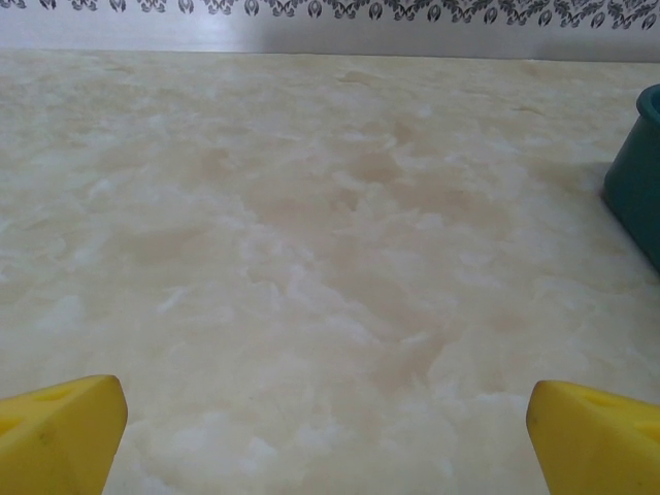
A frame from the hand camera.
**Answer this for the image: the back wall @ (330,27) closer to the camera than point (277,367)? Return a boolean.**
false

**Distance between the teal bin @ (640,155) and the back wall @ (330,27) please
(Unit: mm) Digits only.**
295

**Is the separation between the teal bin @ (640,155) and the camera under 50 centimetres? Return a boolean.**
true

